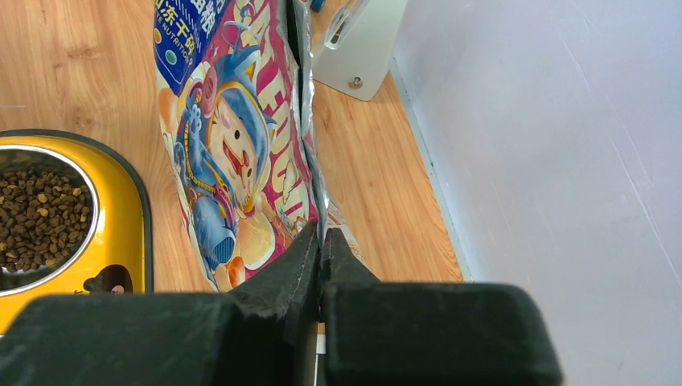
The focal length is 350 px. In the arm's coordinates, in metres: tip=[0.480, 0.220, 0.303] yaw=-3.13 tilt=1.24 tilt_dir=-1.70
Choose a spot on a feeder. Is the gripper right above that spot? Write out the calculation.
Feeder: at (107, 267)
Where the gripper would land: (244, 282)
Offset right in the image: about -0.132 m
Offset up in the image: about 0.007 m
Image right, in the arm's axes = (cos(yaw), sin(yaw)) = (cos(-3.13), sin(-3.13)) = (-1.000, -0.012)
Image up, in the arm's axes = (-sin(yaw), cos(yaw)) = (0.012, -1.000)
Move = offset right * image right + offset up * image up = -0.132 * (-1.000, -0.012) + 0.007 * (0.012, -1.000) = (0.132, -0.005) m
New position = tip + move = (0.480, 0.220) + (0.132, -0.005) = (0.612, 0.215) m
Length of the move = sqrt(0.132^2 + (-0.005)^2) = 0.132 m
Lined up (within 0.02 m)? 0.132 >= 0.02, so no
